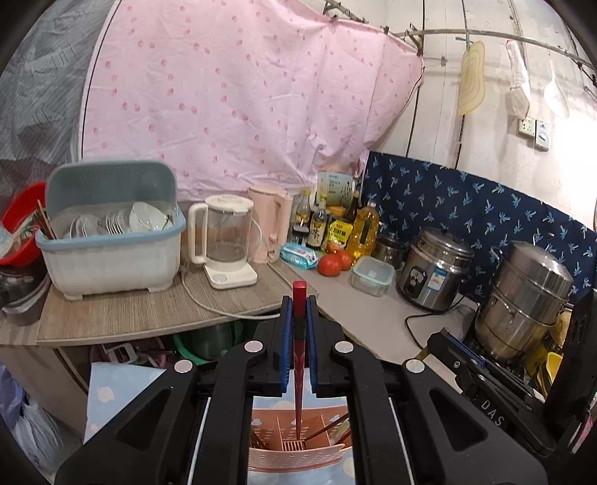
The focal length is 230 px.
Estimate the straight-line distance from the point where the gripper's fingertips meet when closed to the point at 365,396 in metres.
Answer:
0.081

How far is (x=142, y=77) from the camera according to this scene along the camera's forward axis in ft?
1.382

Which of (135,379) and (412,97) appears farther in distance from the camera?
(412,97)

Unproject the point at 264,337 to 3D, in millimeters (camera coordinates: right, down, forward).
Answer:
(-14, 39, 88)

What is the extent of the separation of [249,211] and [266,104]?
0.428 metres

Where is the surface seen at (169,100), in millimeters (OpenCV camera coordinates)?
(-390, -427, 514)

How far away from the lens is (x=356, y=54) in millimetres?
774

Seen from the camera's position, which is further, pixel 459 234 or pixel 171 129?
pixel 459 234

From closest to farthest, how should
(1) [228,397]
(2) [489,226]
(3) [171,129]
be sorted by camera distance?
(1) [228,397], (3) [171,129], (2) [489,226]

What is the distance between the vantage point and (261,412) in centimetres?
23.8

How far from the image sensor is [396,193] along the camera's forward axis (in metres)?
1.072

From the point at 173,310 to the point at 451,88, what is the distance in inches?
57.65

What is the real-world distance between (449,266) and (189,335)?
89.9 centimetres

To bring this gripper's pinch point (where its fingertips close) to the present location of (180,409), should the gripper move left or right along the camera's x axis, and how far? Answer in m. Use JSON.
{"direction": "left", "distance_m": 0.032}

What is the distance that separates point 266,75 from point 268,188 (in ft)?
1.401

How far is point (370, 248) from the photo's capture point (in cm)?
93.5

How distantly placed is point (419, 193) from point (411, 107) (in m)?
0.515

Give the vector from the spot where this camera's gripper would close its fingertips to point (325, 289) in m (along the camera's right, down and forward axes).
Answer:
(0.089, 0.124, 0.623)

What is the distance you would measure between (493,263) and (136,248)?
1202 mm

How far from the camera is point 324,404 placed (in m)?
0.261

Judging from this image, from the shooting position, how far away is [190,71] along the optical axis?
50.1 centimetres

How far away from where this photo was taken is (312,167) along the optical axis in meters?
1.045

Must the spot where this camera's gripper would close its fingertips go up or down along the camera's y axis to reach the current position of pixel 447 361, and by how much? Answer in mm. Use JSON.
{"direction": "down", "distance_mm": 56}

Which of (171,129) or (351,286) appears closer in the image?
(171,129)

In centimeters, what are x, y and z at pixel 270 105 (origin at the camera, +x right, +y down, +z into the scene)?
(-10.3, -49.8, 72.9)

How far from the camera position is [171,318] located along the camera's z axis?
44.2 centimetres

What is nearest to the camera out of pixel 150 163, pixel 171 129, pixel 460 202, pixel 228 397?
pixel 228 397
